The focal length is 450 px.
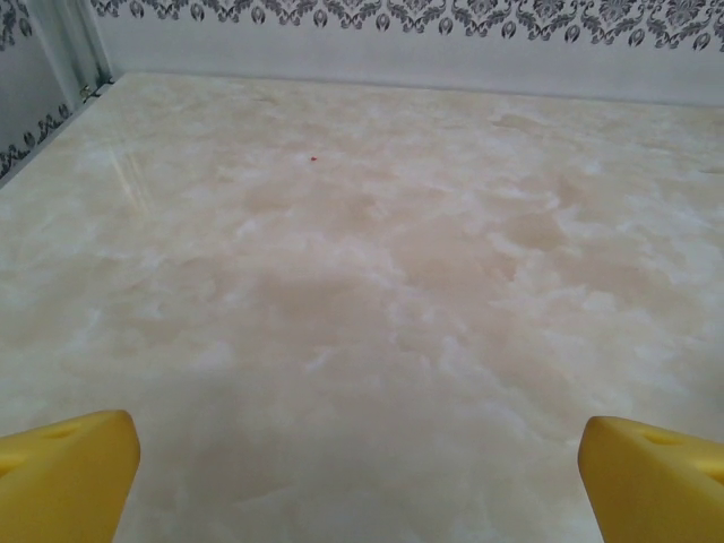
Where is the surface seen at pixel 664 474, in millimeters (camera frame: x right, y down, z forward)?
(49, 32, 70)

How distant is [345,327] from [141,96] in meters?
0.315

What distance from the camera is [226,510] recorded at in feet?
0.533

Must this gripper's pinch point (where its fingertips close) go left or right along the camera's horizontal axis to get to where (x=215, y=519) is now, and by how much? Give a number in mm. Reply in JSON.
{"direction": "left", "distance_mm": 51}

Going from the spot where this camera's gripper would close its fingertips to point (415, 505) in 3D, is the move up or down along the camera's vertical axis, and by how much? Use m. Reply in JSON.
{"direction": "down", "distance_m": 0.052}

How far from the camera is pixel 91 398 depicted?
0.630 feet

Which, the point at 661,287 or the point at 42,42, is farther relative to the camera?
the point at 42,42

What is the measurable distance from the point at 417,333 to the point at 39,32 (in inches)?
17.94

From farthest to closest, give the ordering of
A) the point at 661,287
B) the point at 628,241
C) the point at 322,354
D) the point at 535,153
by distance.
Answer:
the point at 535,153
the point at 628,241
the point at 661,287
the point at 322,354

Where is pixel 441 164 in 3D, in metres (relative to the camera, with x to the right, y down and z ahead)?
(0.064, -0.082, 0.328)

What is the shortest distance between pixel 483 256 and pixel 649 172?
0.569 ft

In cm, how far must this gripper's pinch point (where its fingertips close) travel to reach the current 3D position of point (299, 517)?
8.9

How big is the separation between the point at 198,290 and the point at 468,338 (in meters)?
0.143

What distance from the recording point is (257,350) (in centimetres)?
21.2

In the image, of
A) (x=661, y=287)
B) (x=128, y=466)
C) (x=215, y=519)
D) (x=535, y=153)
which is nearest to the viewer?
(x=128, y=466)

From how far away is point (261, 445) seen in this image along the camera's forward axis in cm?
18.0

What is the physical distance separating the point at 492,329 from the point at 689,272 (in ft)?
0.438

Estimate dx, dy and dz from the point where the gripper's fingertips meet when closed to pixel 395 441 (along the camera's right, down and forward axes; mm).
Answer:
(16, 34, 89)

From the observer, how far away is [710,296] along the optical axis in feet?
0.799

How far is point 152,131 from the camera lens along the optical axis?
0.352 meters

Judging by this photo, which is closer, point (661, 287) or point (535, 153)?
point (661, 287)

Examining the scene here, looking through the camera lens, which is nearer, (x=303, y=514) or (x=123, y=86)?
(x=303, y=514)

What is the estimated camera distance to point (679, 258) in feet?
0.868

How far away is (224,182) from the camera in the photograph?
0.306m

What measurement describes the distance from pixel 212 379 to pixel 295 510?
0.226 ft

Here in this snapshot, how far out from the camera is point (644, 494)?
7.5cm

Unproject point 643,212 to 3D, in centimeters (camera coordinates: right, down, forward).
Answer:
(19.3, -4.2, 29.5)
